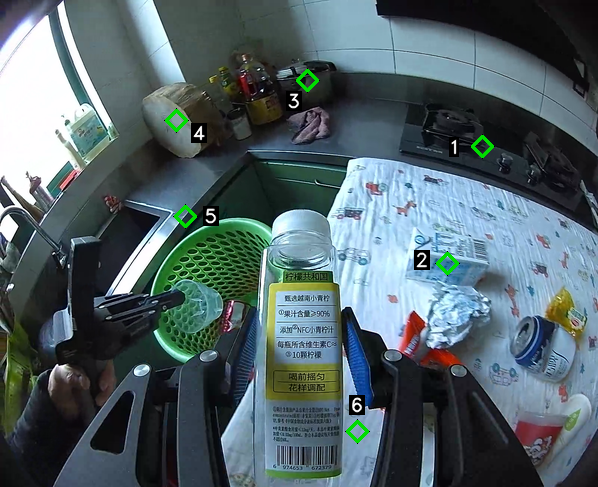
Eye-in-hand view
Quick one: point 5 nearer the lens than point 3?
Yes

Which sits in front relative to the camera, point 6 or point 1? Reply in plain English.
That would be point 6.

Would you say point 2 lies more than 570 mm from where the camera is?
No

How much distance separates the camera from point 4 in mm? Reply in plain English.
I'd estimate 567 mm.

